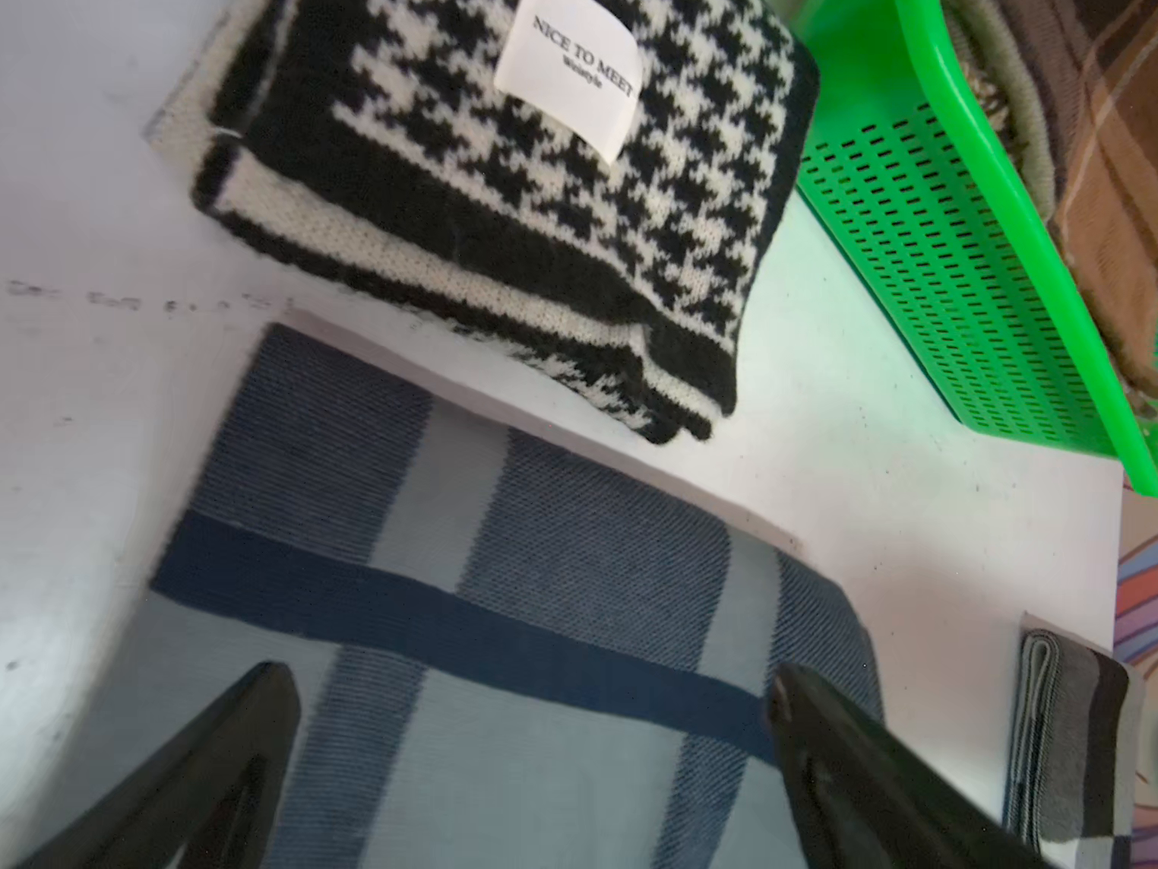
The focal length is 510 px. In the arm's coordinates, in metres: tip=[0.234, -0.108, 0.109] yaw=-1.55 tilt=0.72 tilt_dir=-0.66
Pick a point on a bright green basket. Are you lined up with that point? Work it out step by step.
Bright green basket: pixel (915, 192)
Where the gripper would land if it went straight down: (407, 587)
Gap right in the picture ≈ 0.230 m
Gap up in the picture ≈ 0.156 m
Picture right, in the arm's axes = (cos(yaw), sin(yaw)) = (cos(-1.55), sin(-1.55)) = (0.021, -1.000)
Picture up, in the arm's axes = (-sin(yaw), cos(yaw)) = (1.000, 0.021)
Move = gap right * picture right + gap up * picture up = 0.230 * (0.021, -1.000) + 0.156 * (1.000, 0.021) = (0.161, -0.227) m
Goal = tip + move = (0.234, -0.108) + (0.161, -0.227) = (0.395, -0.335) m
Distance to move = sqrt(0.161^2 + (-0.227)^2) = 0.278 m
Lined up (within 0.02 m)? 0.278 >= 0.02, so no
